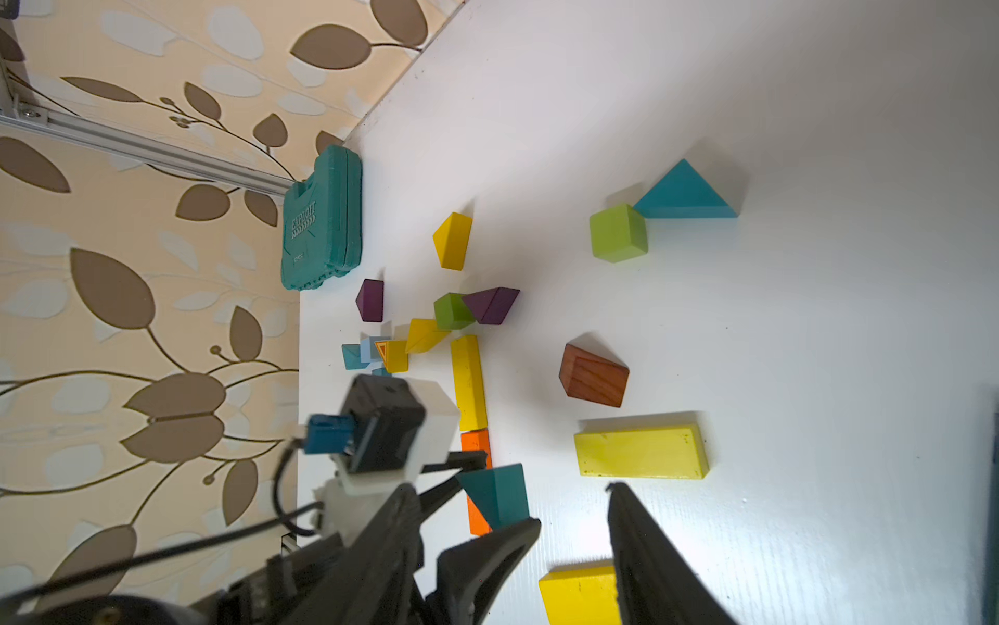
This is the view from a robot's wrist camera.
Is the green wooden cube at pixel (x=451, y=311) less than 100 mm from where the fingers end? True or false? Answer: false
Give the along-axis distance from the fingertip plane to the lime-green wooden cube at pixel (x=619, y=232). Answer in a sentence. Answer: I'd say 175 mm.
What lateral offset do the fingertips have to make up to be aligned with the lime-green wooden cube at pixel (x=619, y=232)? Tell me briefly. Answer: Best guess: 76 mm right.
Is the yellow wooden wedge at pixel (x=453, y=241) inside 140 mm of the manipulator's finger tips? True or false? Answer: false
From the TCP, which is closer: the purple wooden wedge at pixel (x=492, y=305) or the pale teal wooden triangle at pixel (x=683, y=191)? Answer in a sentence. Answer: The pale teal wooden triangle is the nearer one.
Give the distance from the end effector fingertips to the brown wooden wedge at pixel (x=593, y=376). Tell me briefly. Answer: About 178 mm from the brown wooden wedge at pixel (x=593, y=376).
Hey, is the long yellow wooden bar at pixel (x=469, y=382) within 200 mm of your fingertips right now? True or false? Answer: false
How far forward is the lime-yellow wooden bar at pixel (x=640, y=452), measured from the fingertips along where the gripper points? Answer in a sentence. Answer: The lime-yellow wooden bar at pixel (x=640, y=452) is 111 mm ahead.
